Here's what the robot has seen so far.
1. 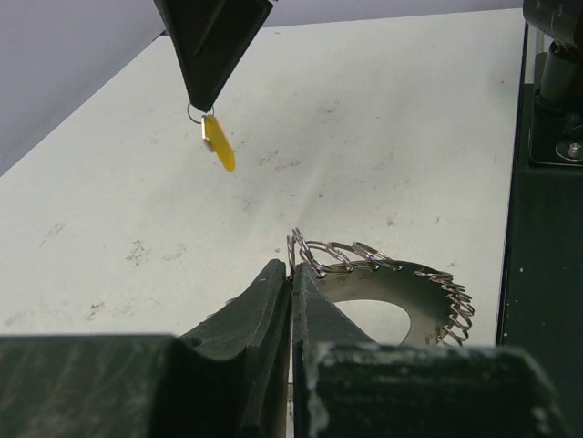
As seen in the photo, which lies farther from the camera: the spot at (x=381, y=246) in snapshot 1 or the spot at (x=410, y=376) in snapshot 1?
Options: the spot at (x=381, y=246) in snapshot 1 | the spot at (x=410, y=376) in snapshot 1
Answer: the spot at (x=381, y=246) in snapshot 1
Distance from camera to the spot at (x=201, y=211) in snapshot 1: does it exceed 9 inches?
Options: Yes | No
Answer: Yes
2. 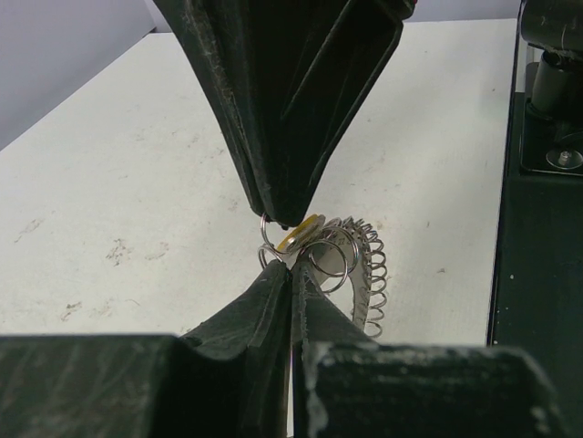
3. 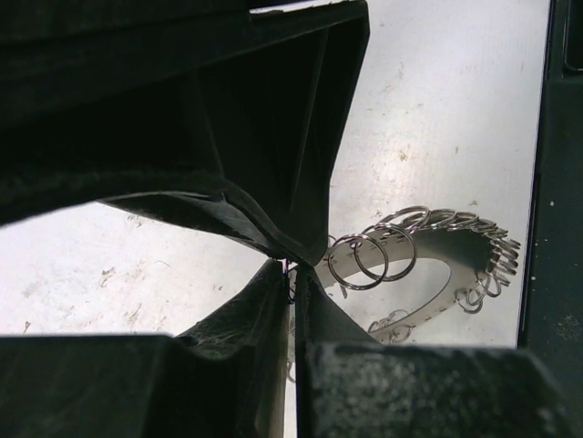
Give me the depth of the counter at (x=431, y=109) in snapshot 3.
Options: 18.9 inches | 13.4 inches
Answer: 13.4 inches
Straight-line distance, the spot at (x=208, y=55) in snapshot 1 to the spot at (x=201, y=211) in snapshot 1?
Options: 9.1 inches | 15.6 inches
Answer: 9.1 inches
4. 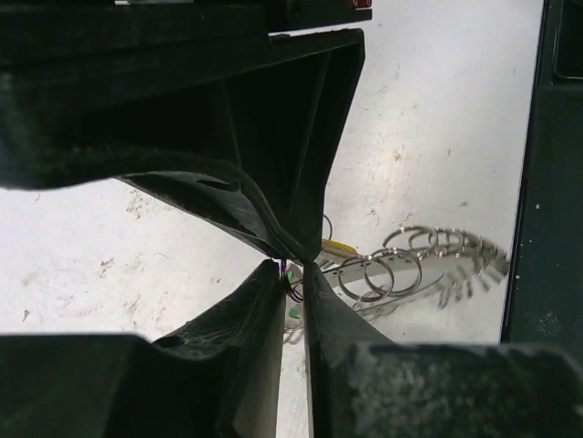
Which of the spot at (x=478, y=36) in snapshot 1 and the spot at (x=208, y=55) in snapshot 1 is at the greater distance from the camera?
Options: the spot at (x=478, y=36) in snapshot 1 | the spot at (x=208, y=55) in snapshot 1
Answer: the spot at (x=478, y=36) in snapshot 1
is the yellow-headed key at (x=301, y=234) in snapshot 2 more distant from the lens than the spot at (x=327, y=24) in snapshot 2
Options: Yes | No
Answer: Yes
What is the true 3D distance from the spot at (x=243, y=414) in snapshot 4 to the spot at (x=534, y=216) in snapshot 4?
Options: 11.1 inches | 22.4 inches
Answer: 11.1 inches
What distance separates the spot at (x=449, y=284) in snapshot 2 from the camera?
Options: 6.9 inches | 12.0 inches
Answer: 12.0 inches
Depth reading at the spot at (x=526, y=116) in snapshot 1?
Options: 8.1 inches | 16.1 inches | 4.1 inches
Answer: 16.1 inches
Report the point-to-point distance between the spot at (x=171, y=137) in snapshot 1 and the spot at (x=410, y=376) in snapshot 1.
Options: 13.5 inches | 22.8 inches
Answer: 22.8 inches
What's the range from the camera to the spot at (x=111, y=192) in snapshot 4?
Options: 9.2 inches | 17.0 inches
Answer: 17.0 inches
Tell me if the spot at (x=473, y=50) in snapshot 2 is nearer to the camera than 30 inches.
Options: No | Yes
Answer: Yes
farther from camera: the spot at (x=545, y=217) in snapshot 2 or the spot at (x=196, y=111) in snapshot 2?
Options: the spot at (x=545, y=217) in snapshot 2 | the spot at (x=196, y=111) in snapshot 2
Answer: the spot at (x=196, y=111) in snapshot 2
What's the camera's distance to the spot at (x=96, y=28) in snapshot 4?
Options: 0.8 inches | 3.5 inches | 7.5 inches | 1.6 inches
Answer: 1.6 inches
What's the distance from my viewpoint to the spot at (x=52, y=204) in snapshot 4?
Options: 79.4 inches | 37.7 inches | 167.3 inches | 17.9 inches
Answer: 17.9 inches
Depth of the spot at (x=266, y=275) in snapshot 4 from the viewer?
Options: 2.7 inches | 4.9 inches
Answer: 4.9 inches
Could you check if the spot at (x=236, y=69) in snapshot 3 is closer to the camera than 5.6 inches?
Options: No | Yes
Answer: Yes
